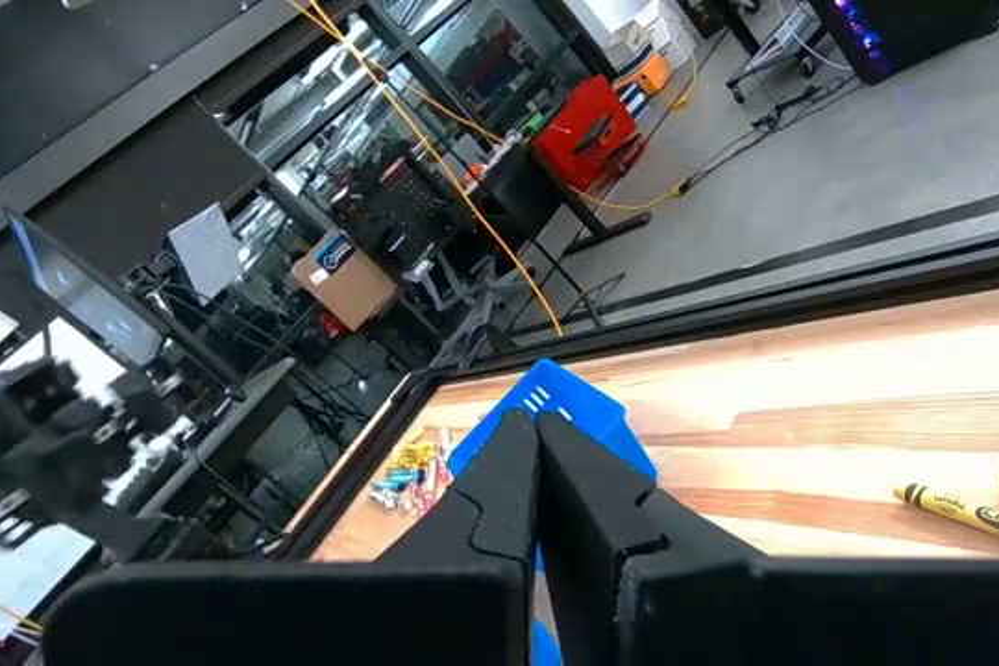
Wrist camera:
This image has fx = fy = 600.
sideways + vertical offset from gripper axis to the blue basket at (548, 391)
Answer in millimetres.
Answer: 40 mm right, 157 mm down.
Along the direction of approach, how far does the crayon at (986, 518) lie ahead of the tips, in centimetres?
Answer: About 8.4 cm.
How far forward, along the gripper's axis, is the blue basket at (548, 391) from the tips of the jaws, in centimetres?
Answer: About 33.6 cm.
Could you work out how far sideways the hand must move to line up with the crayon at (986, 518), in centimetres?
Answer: 17.3 cm right.
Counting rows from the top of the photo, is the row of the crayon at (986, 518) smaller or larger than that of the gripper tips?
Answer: Larger.
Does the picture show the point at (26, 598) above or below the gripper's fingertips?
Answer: Below.
